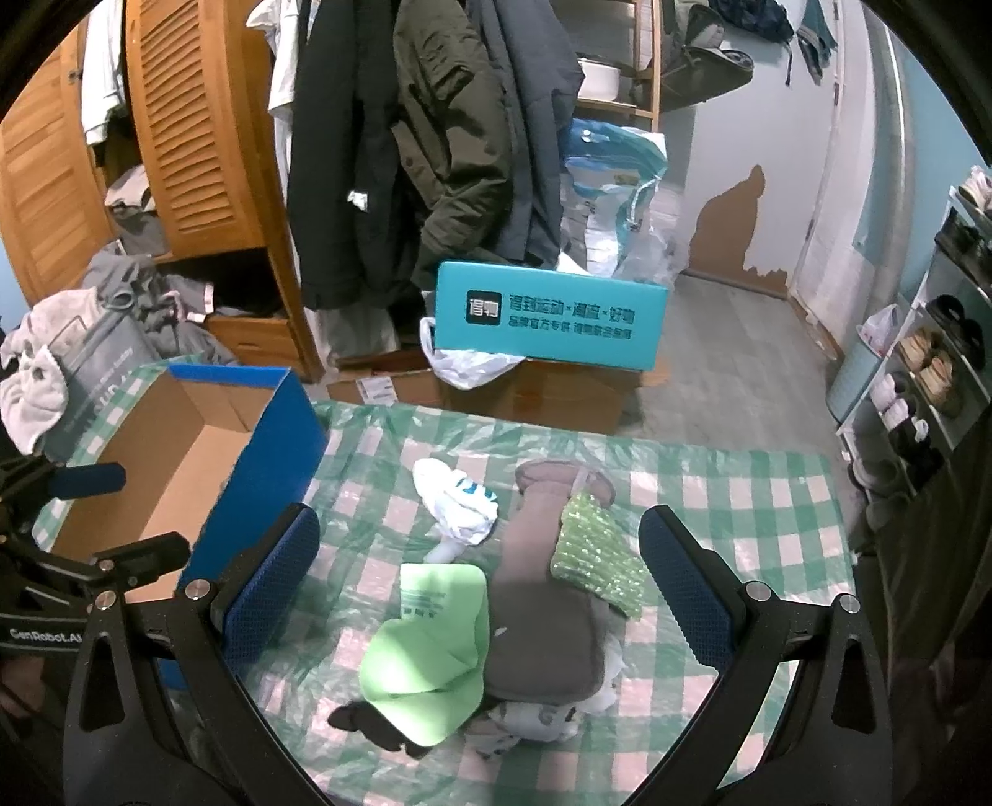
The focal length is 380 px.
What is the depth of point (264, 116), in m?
0.537
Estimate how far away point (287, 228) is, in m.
0.734
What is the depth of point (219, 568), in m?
0.222
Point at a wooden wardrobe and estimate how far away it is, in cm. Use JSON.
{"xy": [198, 152], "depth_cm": 52.9}
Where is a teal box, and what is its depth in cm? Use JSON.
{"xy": [490, 309], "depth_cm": 55.1}
